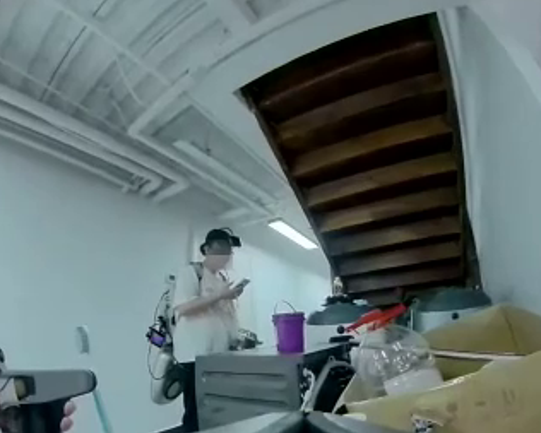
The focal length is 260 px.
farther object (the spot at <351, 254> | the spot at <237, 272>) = The spot at <237, 272>.
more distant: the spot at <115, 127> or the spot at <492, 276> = The spot at <115, 127>.
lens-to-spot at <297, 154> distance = 6.8 feet.
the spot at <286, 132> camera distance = 6.3 feet.
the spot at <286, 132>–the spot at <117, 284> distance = 6.1 feet.
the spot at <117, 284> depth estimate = 6.9 feet.
